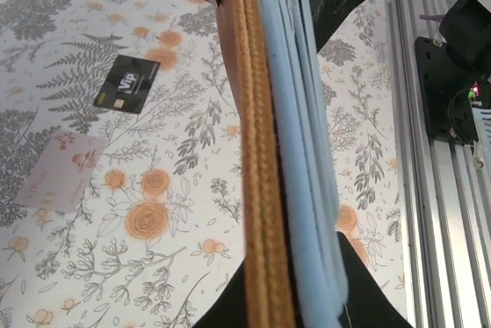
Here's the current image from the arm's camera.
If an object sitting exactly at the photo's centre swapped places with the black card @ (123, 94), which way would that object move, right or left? left
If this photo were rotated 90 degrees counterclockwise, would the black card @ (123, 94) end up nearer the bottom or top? bottom
